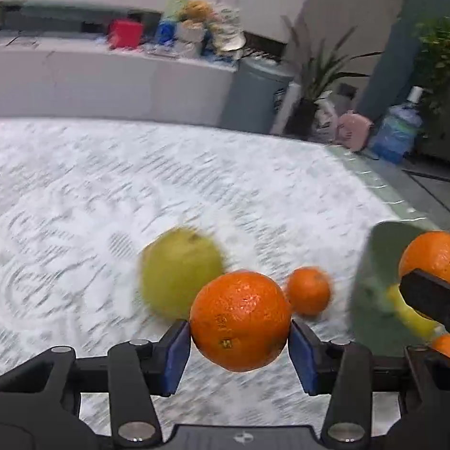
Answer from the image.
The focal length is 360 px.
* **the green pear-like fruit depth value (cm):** 23
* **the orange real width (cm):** 4
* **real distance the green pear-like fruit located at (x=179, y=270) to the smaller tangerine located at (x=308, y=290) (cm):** 12
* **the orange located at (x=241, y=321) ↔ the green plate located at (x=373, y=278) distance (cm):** 14
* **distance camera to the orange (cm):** 14
